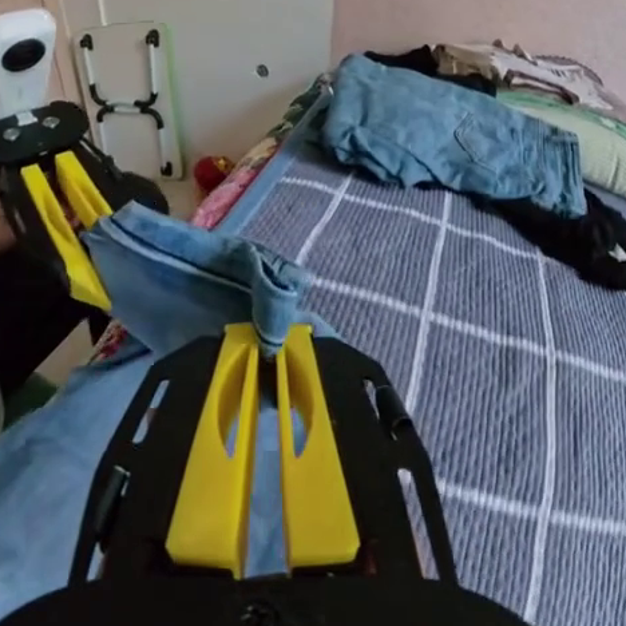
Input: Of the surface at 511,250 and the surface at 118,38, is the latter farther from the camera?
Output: yes
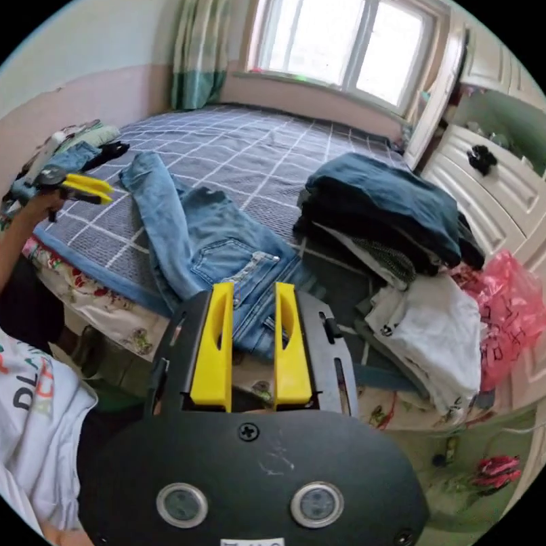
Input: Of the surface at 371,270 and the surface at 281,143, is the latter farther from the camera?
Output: yes
